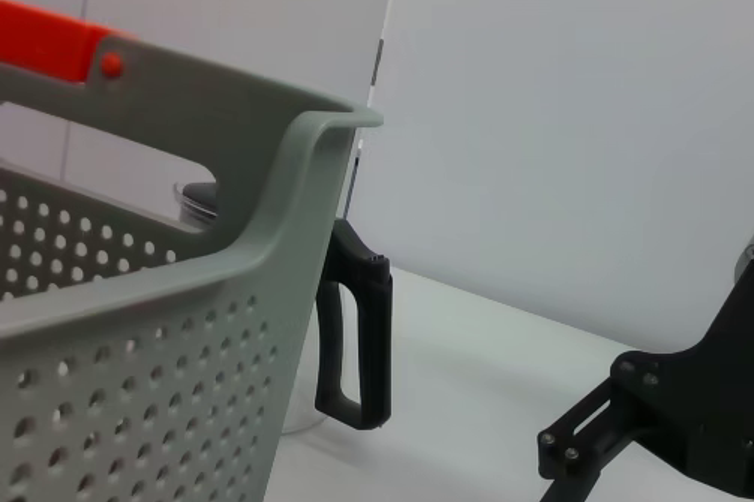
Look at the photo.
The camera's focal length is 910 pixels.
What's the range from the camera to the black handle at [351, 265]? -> 0.458 m
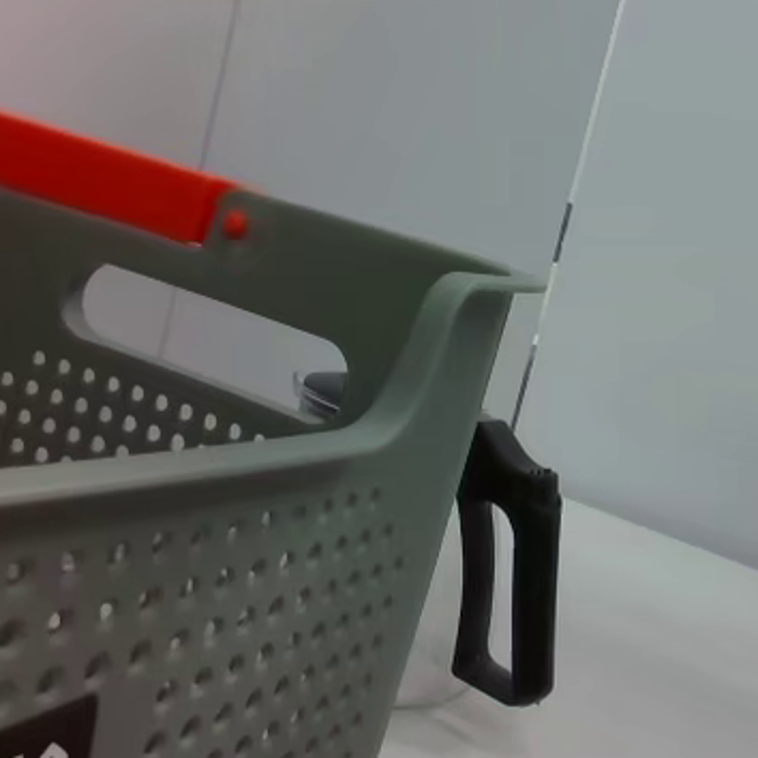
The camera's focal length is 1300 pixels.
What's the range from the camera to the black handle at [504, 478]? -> 0.502 m
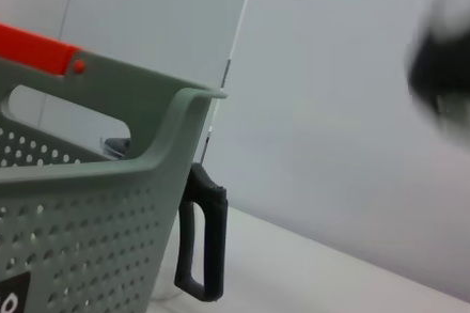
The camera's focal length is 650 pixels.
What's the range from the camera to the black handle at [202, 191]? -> 0.518 m
